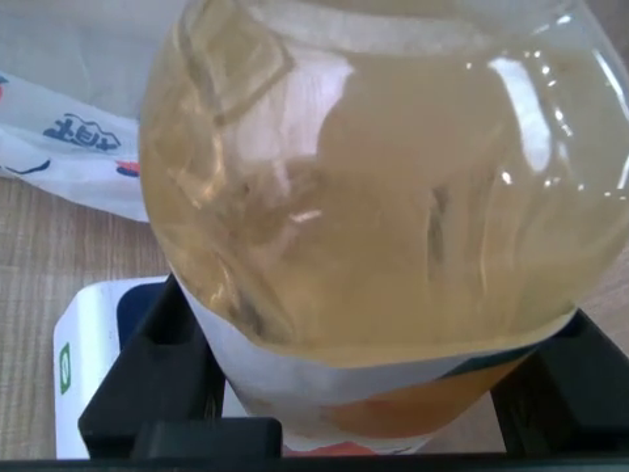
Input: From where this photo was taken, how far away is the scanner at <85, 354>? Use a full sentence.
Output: The z-distance from the camera to the scanner at <85, 354> is 15.3 centimeters.
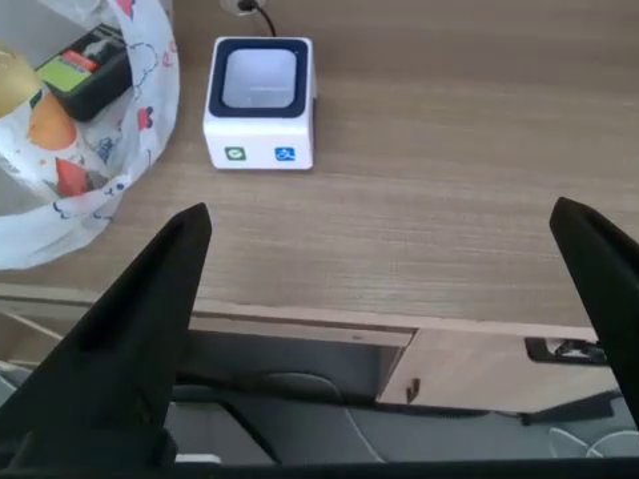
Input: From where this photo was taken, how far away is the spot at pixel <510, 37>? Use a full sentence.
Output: The z-distance from the camera to the spot at pixel <510, 37> is 52.5 centimeters.
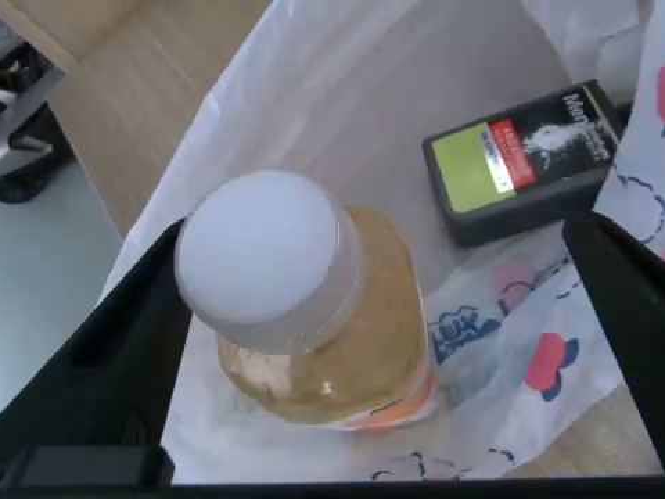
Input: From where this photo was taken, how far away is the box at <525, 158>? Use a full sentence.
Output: The z-distance from the camera to the box at <525, 158> is 23.3 centimeters.
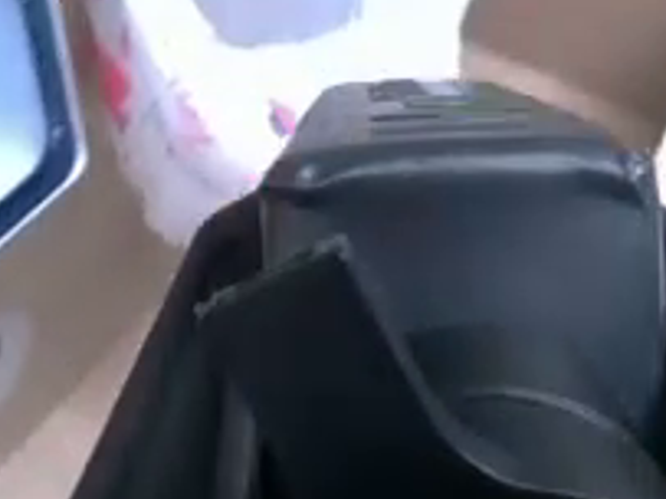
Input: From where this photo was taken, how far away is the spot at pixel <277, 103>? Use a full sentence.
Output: The z-distance from the camera to the spot at pixel <277, 103> is 46.4 centimeters.
